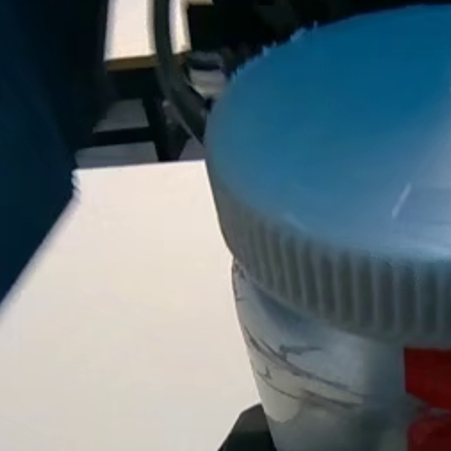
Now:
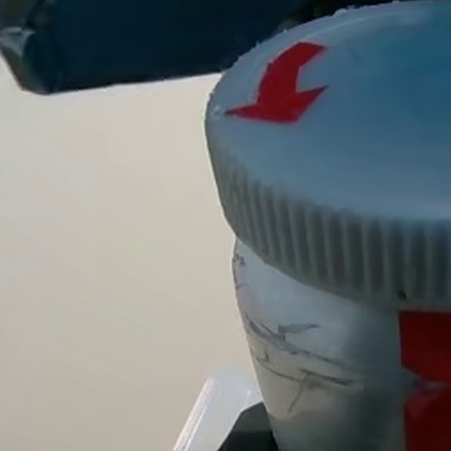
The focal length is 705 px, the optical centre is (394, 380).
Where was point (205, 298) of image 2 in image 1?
[37, 449]
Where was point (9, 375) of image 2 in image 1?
out of view
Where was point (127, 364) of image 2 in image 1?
out of view
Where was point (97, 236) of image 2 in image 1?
out of view
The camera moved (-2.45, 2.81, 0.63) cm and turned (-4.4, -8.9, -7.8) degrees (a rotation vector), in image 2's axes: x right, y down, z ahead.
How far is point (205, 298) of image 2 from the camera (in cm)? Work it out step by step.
Match in image 1: (37, 449)
Lens distortion: small
Corrected for the turn = (37, 449) rotated by (4.4, 8.9, 7.8) degrees = (164, 353)
Disparity in y = 353 - 298 = 55 px
Pixels from centre = 353 - 380 = -27 px
Depth = (focal length * move down - pixels from centre * move ahead) / disparity = (705 * 2.81 - (-27) * 0.63) / 55 = (1981.05 - (-17.01)) / 55 = 1998.06 / 55 = 36.3 cm
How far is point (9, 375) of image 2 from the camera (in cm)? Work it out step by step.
Match in image 1: out of view, so can't triangulate
Depth ≈ 31.1 cm
